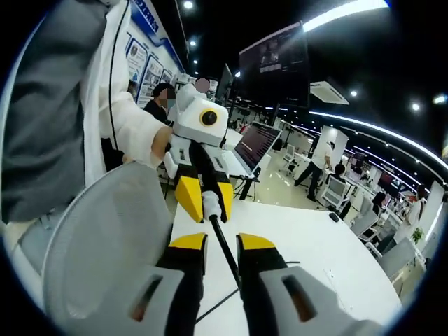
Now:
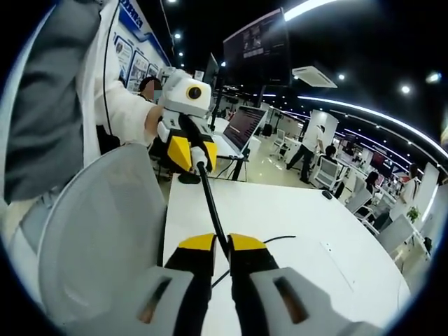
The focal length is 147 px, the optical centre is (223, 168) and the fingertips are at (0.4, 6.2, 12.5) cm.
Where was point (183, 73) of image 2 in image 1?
[196, 92]
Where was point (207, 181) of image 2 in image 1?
[220, 230]
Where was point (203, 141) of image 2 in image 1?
[217, 182]
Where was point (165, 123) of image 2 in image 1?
[173, 155]
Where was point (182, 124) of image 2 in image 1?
[193, 157]
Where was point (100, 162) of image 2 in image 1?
[104, 181]
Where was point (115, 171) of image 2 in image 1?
[119, 190]
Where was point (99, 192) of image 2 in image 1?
[102, 214]
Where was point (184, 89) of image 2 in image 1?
[197, 112]
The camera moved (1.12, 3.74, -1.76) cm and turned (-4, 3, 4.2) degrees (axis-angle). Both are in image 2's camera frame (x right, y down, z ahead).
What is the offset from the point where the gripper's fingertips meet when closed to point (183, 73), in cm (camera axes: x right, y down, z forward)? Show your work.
In image 1: (196, 92)
Lens distortion: too large to triangulate
Depth ≈ 21.7 cm
Right of the camera ≈ -7.3 cm
Down from the camera ≈ -17.0 cm
Offset = (right, down, depth) - fingertips = (-7.3, -17.0, 21.7) - (0.4, 6.2, 12.5) = (-7.7, -23.2, 9.2) cm
Would closing now pinch that exact spot? no
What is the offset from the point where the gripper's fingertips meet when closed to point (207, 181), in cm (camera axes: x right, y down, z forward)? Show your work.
In image 1: (220, 230)
Lens distortion: too large to triangulate
Depth ≈ 15.4 cm
Right of the camera = (x - centre x) * depth / focal length = (207 - 223) * 15.4 / 147 = -1.7 cm
Down from the camera = (y - centre y) * depth / focal length = (181 - 168) * 15.4 / 147 = 1.4 cm
Offset = (right, down, depth) - fingertips = (-1.7, 1.4, 15.4) - (0.4, 6.2, 12.5) = (-2.1, -4.8, 2.9) cm
Would closing now pinch that exact spot? no
